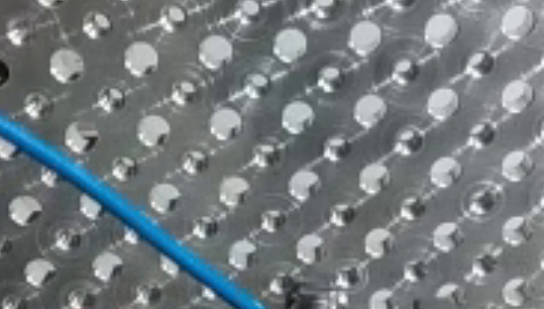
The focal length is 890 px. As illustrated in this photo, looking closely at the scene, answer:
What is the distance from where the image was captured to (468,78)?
9.62 inches

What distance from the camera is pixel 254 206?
0.256 meters

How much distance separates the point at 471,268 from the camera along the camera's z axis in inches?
10.35

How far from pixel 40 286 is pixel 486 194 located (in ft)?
0.438

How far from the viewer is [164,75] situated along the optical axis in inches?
9.59

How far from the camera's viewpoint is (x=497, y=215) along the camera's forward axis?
0.843 feet

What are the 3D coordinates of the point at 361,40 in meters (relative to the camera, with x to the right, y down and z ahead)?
(0.024, -0.031, 0.242)

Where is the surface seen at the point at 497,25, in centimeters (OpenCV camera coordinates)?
(6.0, -3.4, 24.0)

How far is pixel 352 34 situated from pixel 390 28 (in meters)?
0.010

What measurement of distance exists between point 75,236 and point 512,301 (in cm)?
13.2

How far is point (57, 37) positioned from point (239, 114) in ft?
0.170

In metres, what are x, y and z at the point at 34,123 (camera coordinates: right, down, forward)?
(-0.065, -0.008, 0.248)

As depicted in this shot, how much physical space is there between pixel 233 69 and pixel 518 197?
0.293ft

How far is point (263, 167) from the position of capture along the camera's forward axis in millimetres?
252

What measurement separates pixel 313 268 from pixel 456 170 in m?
0.051

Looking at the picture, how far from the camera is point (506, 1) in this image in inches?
9.36

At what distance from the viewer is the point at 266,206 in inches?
10.07

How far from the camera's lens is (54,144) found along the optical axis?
250mm
